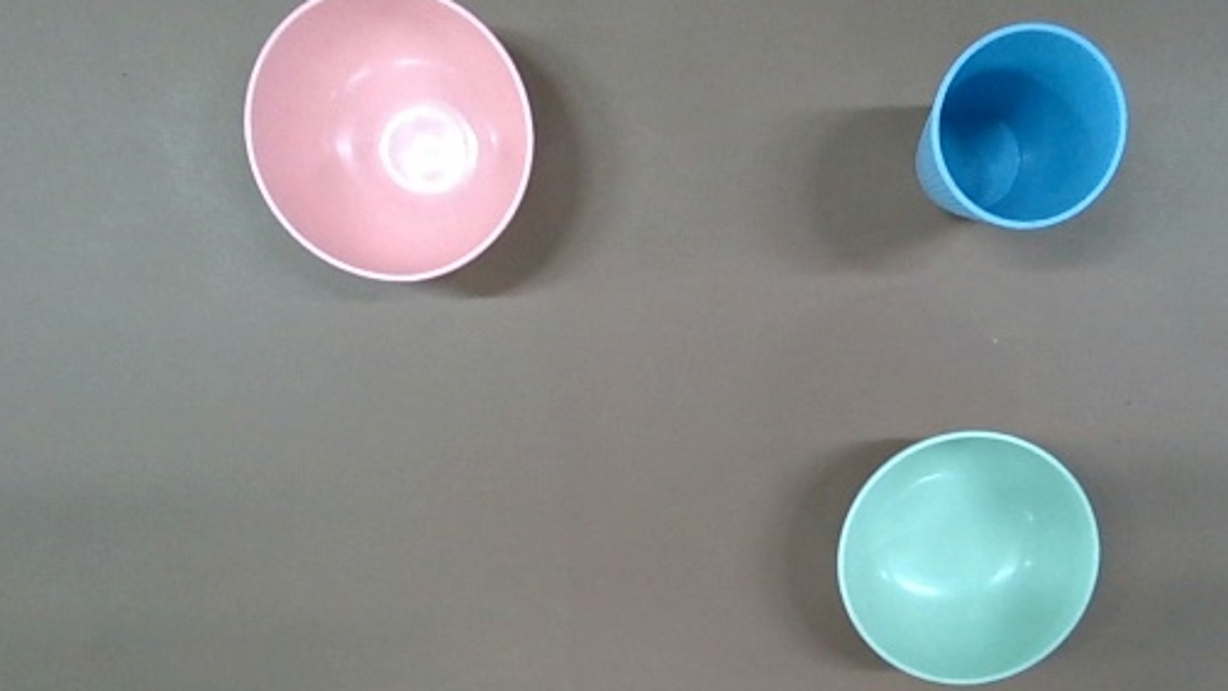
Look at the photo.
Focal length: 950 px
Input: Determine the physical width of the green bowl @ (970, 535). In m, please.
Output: Best guess: 0.134 meters.
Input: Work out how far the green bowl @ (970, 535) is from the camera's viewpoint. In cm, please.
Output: I'd say 53.7 centimeters.
